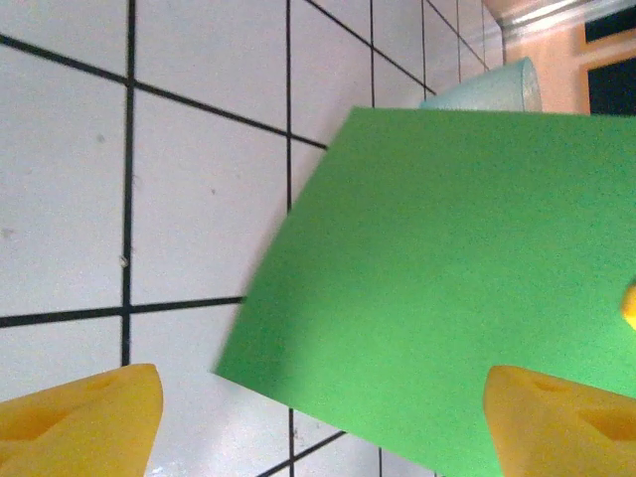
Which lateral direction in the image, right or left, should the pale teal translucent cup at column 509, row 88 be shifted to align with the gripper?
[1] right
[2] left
2
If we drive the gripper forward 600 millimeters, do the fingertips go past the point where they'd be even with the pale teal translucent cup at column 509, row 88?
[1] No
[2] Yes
2
